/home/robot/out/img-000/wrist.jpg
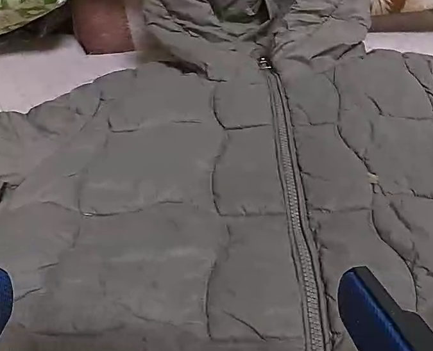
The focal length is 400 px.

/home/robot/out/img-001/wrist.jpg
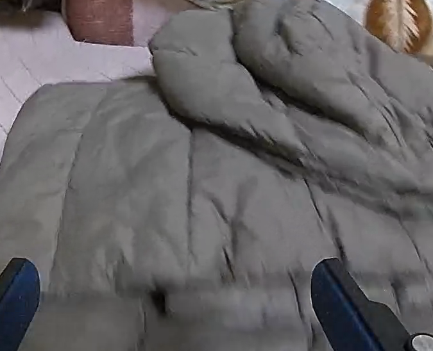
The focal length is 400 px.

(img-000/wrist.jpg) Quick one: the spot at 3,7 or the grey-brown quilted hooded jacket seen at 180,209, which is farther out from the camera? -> the spot at 3,7
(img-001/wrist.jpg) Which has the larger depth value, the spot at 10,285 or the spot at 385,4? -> the spot at 385,4
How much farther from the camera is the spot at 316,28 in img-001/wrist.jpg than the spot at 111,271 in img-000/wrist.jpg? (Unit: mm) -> 73mm
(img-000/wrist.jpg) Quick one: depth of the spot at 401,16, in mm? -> 532mm
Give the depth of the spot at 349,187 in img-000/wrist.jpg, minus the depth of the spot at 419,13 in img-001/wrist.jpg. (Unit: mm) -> -212mm
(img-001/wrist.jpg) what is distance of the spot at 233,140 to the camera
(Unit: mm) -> 241mm
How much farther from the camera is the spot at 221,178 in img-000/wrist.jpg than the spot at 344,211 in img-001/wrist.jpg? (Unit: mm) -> 73mm
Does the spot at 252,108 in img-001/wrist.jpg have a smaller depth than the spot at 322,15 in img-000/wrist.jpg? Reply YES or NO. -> YES
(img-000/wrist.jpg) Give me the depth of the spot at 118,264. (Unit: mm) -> 229mm
